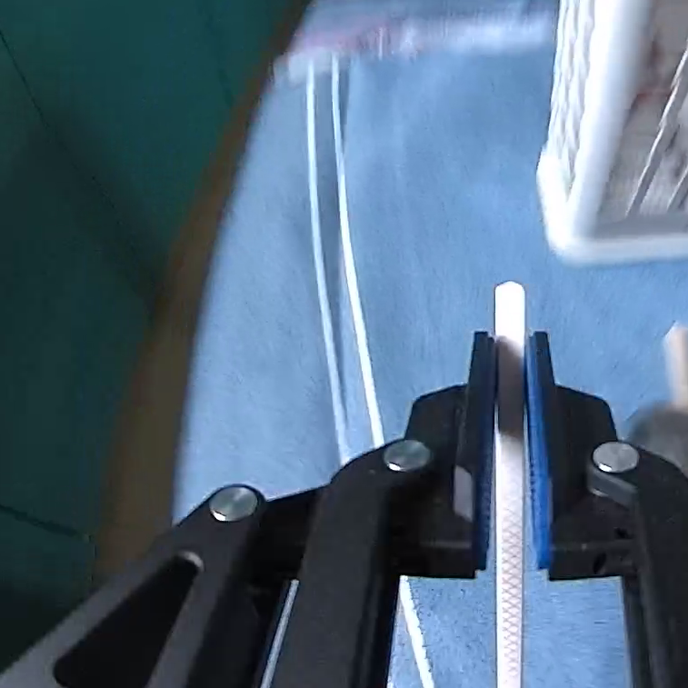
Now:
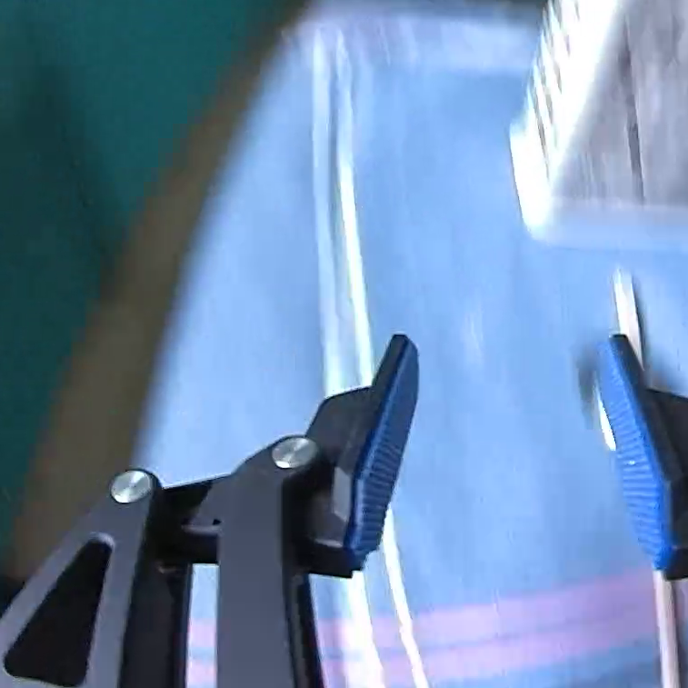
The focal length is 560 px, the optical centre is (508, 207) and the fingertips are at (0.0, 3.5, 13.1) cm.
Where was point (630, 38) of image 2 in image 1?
[653, 34]
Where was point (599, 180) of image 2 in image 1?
[631, 202]
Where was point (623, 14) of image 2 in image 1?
[640, 16]
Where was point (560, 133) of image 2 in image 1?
[575, 154]
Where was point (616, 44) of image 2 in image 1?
[636, 50]
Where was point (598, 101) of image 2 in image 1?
[619, 113]
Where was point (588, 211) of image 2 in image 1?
[623, 235]
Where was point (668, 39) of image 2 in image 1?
out of view
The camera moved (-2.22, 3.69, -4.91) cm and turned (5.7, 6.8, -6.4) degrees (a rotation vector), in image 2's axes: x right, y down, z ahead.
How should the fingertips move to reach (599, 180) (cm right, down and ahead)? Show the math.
Same point in image 1: (631, 202)
Lens distortion: small
Corrected for the turn = (631, 202) rotated by (-5.7, -6.8, 6.4) degrees = (560, 267)
Shift in y = 267 - 180 = 87 px
Pixels from centre = 267 - 207 = 60 px
Depth = (focal length × move down - pixels from centre × move ahead) / shift = (560 × 3.69 - 60 × (-4.91)) / 87 = (2066.4 - (-294.6)) / 87 = 2361 / 87 = 27.1 cm
Right of the camera = (x - centre x) × depth / focal length = (599 - 508) × 27.1 / 560 = 4.4 cm
Down from the camera = (y - centre y) × depth / focal length = (180 - 207) × 27.1 / 560 = -1.3 cm
Offset = (right, down, depth) - fingertips = (4.4, -1.3, 27.1) - (0.0, 3.5, 13.1) = (4.4, -4.8, 14.0) cm
If I closed now, would that point be between the fingertips? no
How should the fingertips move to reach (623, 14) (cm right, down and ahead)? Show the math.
Same point in image 1: (640, 16)
Lens distortion: large, but it has little effect on this depth
Corrected for the turn = (640, 16) rotated by (-5.7, -6.8, 6.4) degrees = (585, 91)
Shift in y = 91 - 14 = 77 px
Pixels from centre = 91 - 207 = -116 px
Depth = (focal length × move down - pixels from centre × move ahead) / shift = (560 × 3.69 - (-116) × (-4.91)) / 77 = (2066.4 - 569.56) / 77 = 1496.84 / 77 = 19.4 cm
Right of the camera ≈ 4.2 cm
Down from the camera ≈ -7.1 cm
Offset = (right, down, depth) - fingertips = (4.2, -7.1, 19.4) - (0.0, 3.5, 13.1) = (4.2, -10.6, 6.3) cm
If I closed now, would that point be between the fingertips? no
